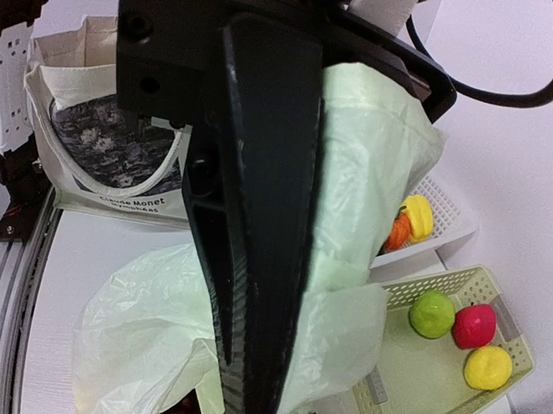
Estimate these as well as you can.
does the camera sit more than 20 cm from the beige basket near [432, 362] -> yes
Give me the depth of pixel [472, 242]. -> about 48 cm
Seen from the camera, which is farther off, pixel [212, 153] or pixel [409, 313]? -> pixel [409, 313]
Find the distance between pixel [505, 276] and the camera. -> about 40 cm
Roughly how far is the beige basket near [432, 362] from pixel [329, 356] in the actual scene? -> about 44 cm
